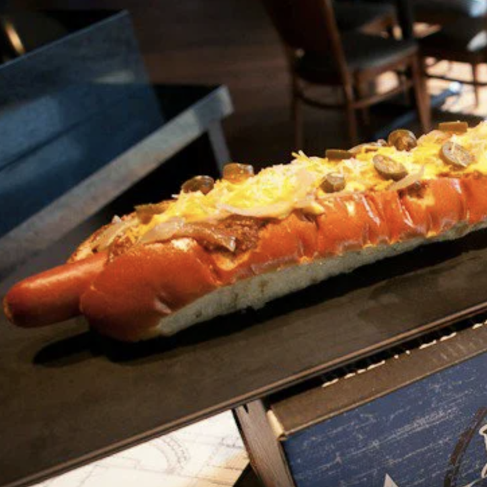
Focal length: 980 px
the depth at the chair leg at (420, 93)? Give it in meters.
3.538
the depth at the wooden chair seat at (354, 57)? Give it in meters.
3.261
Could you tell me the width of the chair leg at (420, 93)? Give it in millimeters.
46
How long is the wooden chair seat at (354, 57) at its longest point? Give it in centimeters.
40.9
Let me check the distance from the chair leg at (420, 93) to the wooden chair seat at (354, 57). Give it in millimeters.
371
